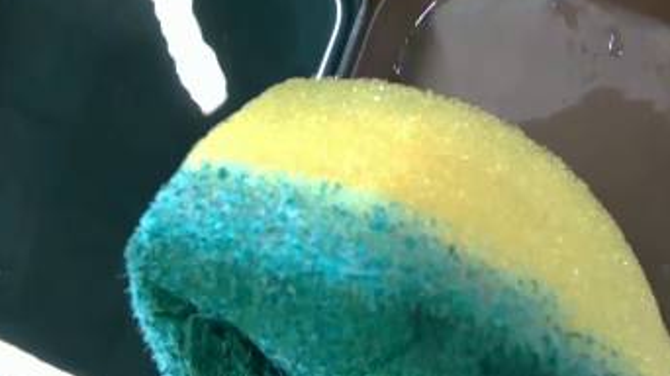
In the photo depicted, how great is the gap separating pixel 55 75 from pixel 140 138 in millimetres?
33

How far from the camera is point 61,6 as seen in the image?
0.685ft

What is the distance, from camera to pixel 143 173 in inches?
8.30

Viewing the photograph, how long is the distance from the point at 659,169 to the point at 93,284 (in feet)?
0.612

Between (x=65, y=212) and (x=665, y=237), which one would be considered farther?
(x=65, y=212)

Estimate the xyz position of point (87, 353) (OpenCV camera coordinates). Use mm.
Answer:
(-83, 56, 220)

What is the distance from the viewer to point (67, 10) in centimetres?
20.8

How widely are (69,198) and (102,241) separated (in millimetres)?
18

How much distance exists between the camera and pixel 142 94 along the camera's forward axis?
0.683 feet

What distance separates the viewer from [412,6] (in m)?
0.190

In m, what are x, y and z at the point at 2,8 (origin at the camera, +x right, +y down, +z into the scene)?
(-0.104, -0.056, 0.211)

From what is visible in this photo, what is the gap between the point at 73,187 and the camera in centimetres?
21.5

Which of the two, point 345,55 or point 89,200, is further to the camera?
point 89,200

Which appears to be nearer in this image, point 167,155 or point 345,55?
point 345,55

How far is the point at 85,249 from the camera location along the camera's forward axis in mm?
216

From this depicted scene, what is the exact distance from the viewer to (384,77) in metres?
0.195

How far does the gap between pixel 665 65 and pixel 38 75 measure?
0.196 metres

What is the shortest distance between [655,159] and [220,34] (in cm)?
14.0

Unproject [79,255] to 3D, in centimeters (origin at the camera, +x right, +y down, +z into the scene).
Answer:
(-8.4, 2.3, 21.7)

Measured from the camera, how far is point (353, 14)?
183 millimetres
